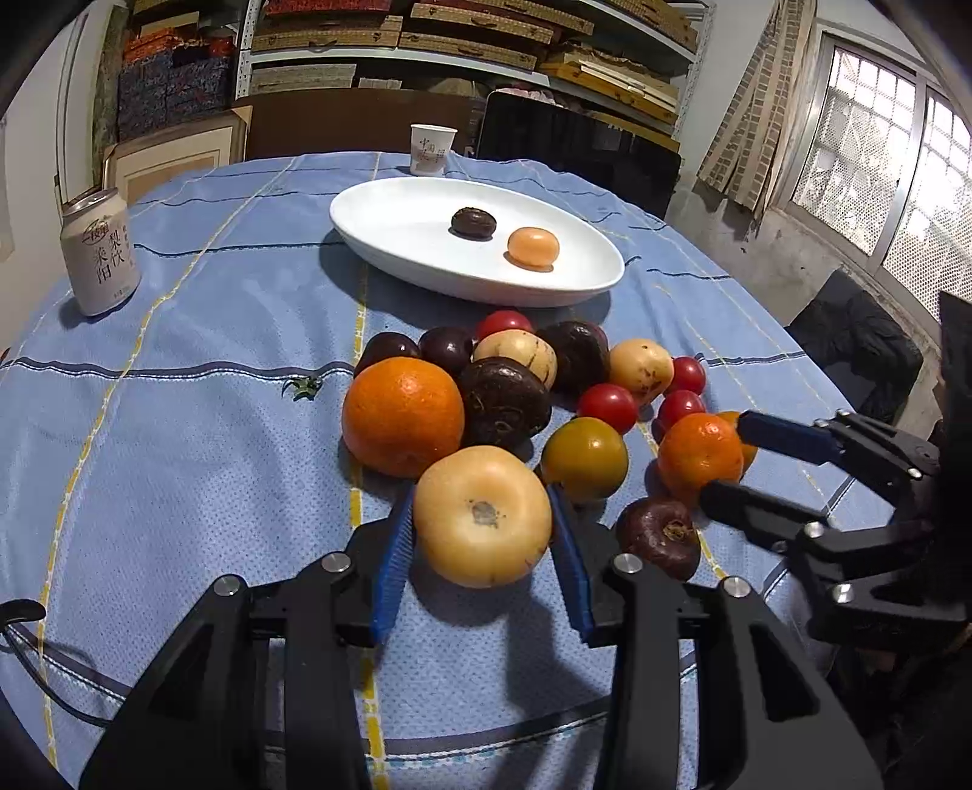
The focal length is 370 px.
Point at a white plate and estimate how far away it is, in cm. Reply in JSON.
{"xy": [393, 220], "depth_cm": 31.3}
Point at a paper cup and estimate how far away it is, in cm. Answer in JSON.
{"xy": [430, 141], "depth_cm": 45.8}
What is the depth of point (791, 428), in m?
0.134
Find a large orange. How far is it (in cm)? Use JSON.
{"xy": [403, 418], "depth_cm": 12.2}
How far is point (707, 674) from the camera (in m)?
0.051
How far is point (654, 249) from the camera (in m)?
0.463
